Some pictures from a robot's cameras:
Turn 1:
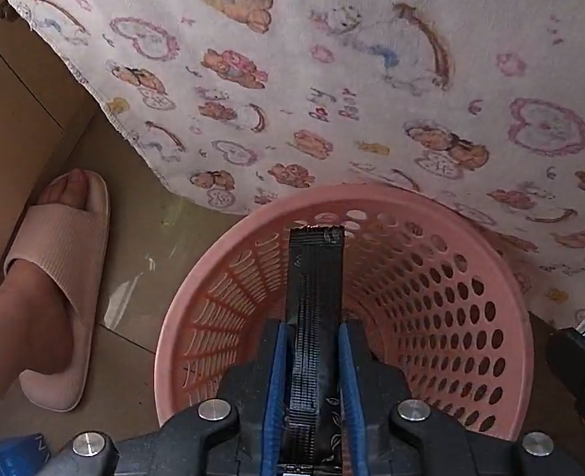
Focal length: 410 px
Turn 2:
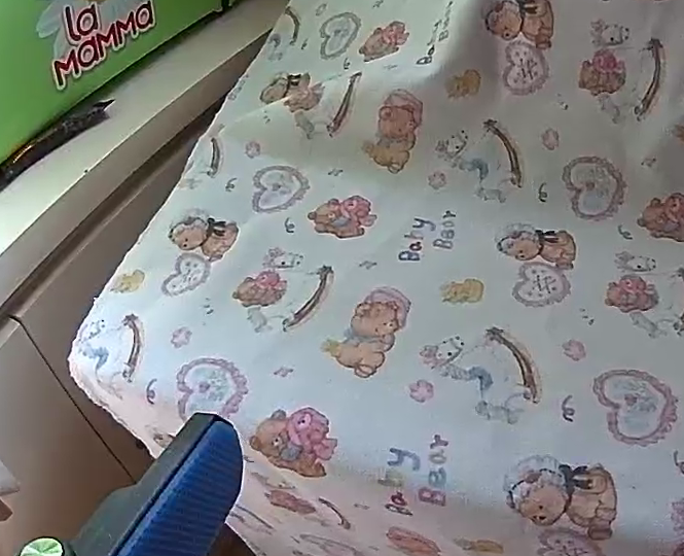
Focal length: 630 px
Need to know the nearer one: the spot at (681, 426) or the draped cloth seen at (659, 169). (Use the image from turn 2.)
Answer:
Out of the spot at (681, 426) and the draped cloth seen at (659, 169), closest to the camera is the spot at (681, 426).
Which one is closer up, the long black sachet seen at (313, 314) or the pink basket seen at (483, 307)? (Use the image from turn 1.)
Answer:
Comparing the long black sachet seen at (313, 314) and the pink basket seen at (483, 307), the smaller distance from the camera belongs to the long black sachet.
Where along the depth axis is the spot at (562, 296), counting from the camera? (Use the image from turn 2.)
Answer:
From where the picture was taken, the spot at (562, 296) is about 26.5 cm away.
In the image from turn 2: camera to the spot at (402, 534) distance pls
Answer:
Seen from the camera, the spot at (402, 534) lies at a depth of 24.2 cm.
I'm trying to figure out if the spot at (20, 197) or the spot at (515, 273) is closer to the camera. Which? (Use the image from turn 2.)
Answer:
Of the spot at (20, 197) and the spot at (515, 273), the camera is closer to the spot at (515, 273).
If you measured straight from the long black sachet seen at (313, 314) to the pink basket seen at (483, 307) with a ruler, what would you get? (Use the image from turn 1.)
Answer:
Between the long black sachet seen at (313, 314) and the pink basket seen at (483, 307), the distance is 20.0 cm.
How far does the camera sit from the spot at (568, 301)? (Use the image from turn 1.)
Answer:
The spot at (568, 301) appears at a camera distance of 27.2 cm.
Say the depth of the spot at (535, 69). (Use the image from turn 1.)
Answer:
By my estimate, the spot at (535, 69) is 9.3 cm from the camera.
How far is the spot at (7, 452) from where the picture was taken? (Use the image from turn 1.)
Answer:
The camera depth at the spot at (7, 452) is 31.1 cm.
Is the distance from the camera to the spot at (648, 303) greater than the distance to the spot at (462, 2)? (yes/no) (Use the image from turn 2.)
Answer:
No.
